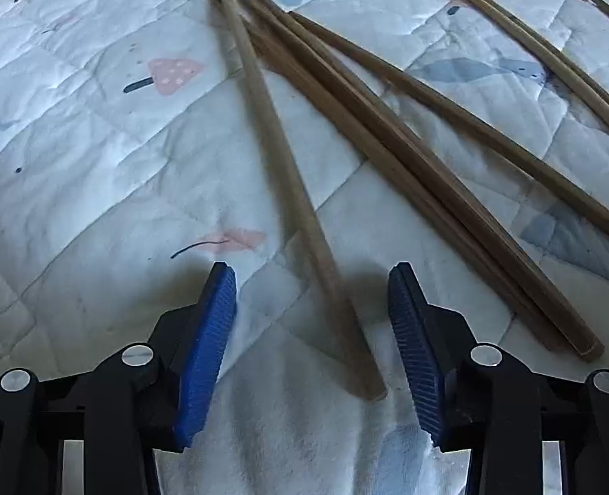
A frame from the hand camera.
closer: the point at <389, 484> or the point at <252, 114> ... The point at <389, 484>
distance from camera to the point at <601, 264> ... 12.8 cm
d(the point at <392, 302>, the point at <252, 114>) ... 9.4 cm
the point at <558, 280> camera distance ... 12.7 cm
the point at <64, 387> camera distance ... 7.9 cm
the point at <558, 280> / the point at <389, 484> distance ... 8.6 cm
